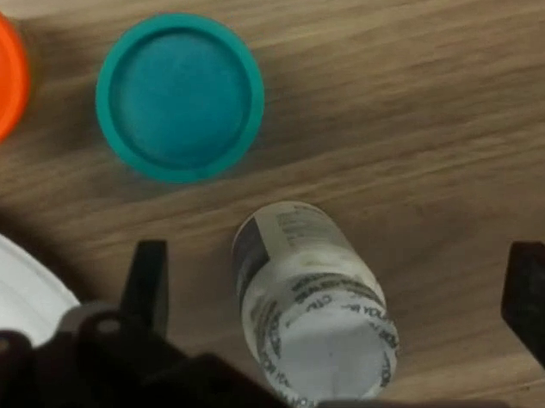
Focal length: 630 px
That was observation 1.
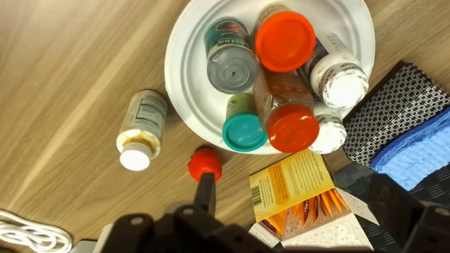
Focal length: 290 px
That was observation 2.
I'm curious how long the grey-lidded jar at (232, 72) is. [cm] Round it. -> 7cm
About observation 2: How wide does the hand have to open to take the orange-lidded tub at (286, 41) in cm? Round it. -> 5cm
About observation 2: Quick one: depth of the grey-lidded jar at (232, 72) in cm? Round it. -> 25cm
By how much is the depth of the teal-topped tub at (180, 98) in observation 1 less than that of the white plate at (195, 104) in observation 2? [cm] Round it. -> 13cm
